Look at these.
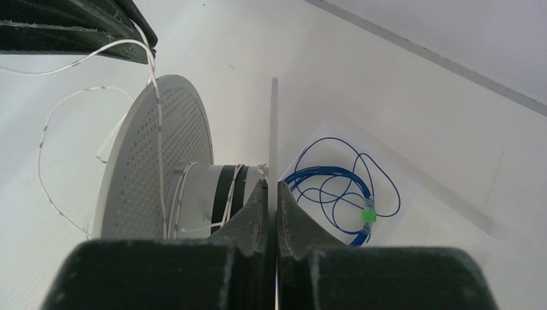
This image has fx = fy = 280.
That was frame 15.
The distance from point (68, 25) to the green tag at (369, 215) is 13.8 in.
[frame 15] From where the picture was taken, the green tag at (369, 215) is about 14.4 in away.
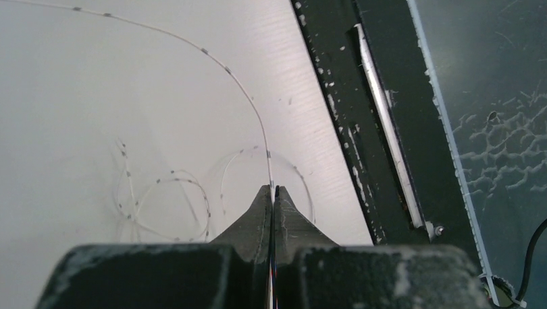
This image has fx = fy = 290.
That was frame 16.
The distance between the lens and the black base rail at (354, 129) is 12.0 in.
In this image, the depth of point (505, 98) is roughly 13.4 in.
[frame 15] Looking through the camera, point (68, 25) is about 5.1 in away.
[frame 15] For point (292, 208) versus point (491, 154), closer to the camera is point (292, 208).
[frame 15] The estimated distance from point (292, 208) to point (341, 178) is 11.8 in.
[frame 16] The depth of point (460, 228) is 13.2 in.
